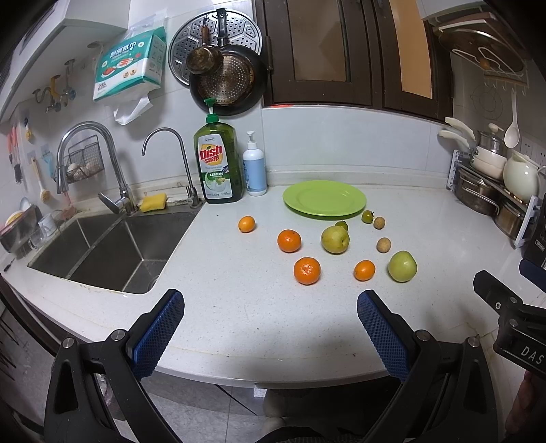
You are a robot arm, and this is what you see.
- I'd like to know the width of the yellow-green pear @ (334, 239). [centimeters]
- 5.2 centimeters
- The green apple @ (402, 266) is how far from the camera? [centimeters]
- 27.5 centimeters
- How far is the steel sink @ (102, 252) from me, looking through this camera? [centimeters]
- 51.7 centimeters
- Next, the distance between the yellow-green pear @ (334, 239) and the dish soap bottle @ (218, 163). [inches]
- 14.0 inches
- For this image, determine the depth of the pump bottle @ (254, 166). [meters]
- 0.554 meters
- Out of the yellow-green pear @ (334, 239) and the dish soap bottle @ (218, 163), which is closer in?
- the yellow-green pear
